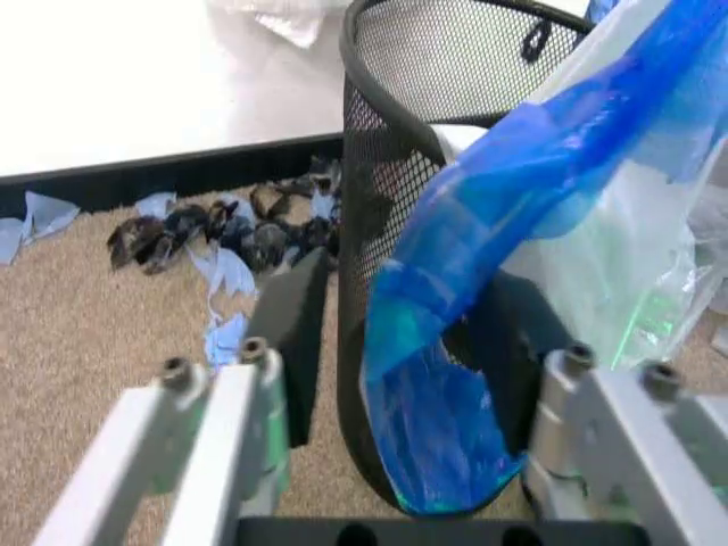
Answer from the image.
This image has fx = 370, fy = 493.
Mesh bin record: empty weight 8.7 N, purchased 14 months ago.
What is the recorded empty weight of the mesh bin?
8.7 N
distance camera the trash bin at pixel [398, 205]
About 6.9 inches.
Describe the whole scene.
A black mesh bin stands on a tan carpet near a white wall with a black baseboard, with blue and translucent white plastic hanging over it. Dark, crumpled bits and pale blue-grey scraps lie on the floor to the left. Gripper fingers with black tips reach in from the bottom of the view.
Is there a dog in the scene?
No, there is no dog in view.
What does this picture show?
A gripper is positioned around a black mesh bin with blue and clear plastic in and around it, on a carpeted floor.
Can you tell if the point at [594, 406] is more than 2 inches away from the camera? True or false?
True.
